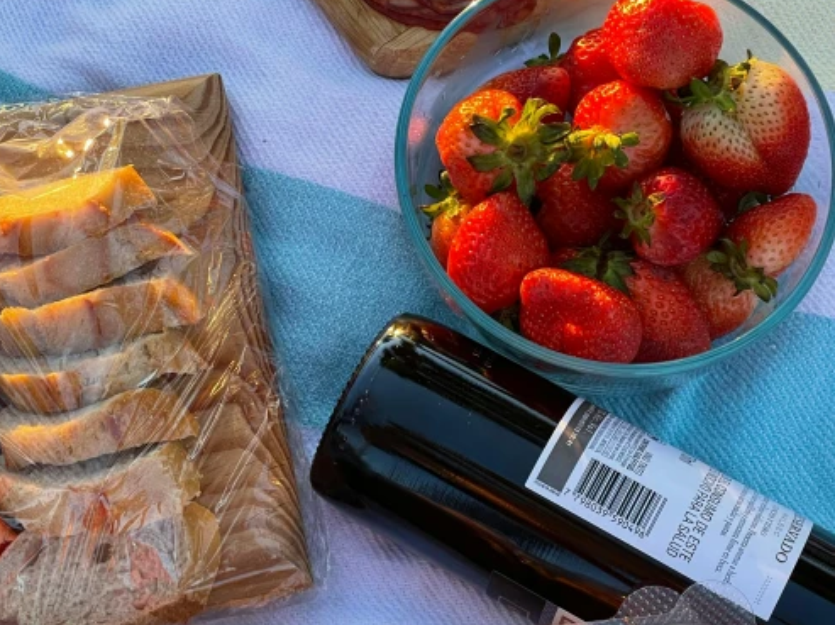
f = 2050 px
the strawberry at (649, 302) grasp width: 32 mm
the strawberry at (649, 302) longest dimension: 51 mm
